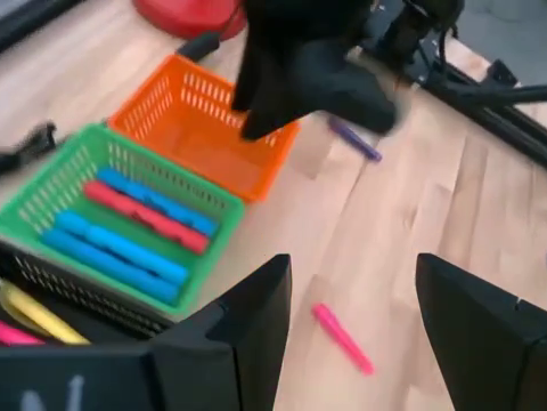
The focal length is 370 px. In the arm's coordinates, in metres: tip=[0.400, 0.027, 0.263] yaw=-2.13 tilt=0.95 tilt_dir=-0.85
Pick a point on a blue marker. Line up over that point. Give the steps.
Blue marker: pixel (154, 200)
Going straight down, the gripper lands at: (224, 378)
Gap right in the image ≈ -0.090 m
Gap up in the image ≈ 0.148 m
Image right, in the arm's axes = (cos(yaw), sin(yaw)) = (cos(-2.13), sin(-2.13)) = (-0.531, -0.848)
Image up, in the arm's axes = (-sin(yaw), cos(yaw)) = (0.848, -0.531)
Move = gap right · image right + gap up · image up = -0.090 · (-0.531, -0.848) + 0.148 · (0.848, -0.531) = (0.173, -0.002) m
Target = tip + move = (0.400, 0.027) + (0.173, -0.002) = (0.573, 0.025) m
Length of the move = √(0.173² + (-0.002)²) = 0.173 m
Lined up before the move (within 0.02 m)? 0.173 ≥ 0.02, so no
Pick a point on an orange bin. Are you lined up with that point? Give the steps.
Orange bin: pixel (177, 118)
Going straight down, the gripper lands at: (224, 378)
Gap right in the image ≈ -0.091 m
Gap up in the image ≈ 0.258 m
Image right, in the arm's axes = (cos(yaw), sin(yaw)) = (cos(-2.13), sin(-2.13)) = (-0.531, -0.848)
Image up, in the arm's axes = (-sin(yaw), cos(yaw)) = (0.848, -0.531)
Move = gap right · image right + gap up · image up = -0.091 · (-0.531, -0.848) + 0.258 · (0.848, -0.531) = (0.267, -0.060) m
Target = tip + move = (0.400, 0.027) + (0.267, -0.060) = (0.667, -0.033) m
Length of the move = √(0.267² + (-0.060)²) = 0.274 m
Lined up (within 0.02 m)? 0.274 ≥ 0.02, so no
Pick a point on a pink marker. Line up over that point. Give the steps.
Pink marker: pixel (324, 314)
Going straight down, the gripper lands at: (224, 378)
Gap right in the image ≈ 0.090 m
Gap up in the image ≈ 0.062 m
Image right, in the arm's axes = (cos(yaw), sin(yaw)) = (cos(-2.13), sin(-2.13)) = (-0.531, -0.848)
Image up, in the arm's axes = (-sin(yaw), cos(yaw)) = (0.848, -0.531)
Move = gap right · image right + gap up · image up = 0.090 · (-0.531, -0.848) + 0.062 · (0.848, -0.531) = (0.005, -0.109) m
Target = tip + move = (0.400, 0.027) + (0.005, -0.109) = (0.405, -0.082) m
Length of the move = √(0.005² + (-0.109)²) = 0.109 m
Lined up before the move (within 0.02 m)? 0.109 ≥ 0.02, so no
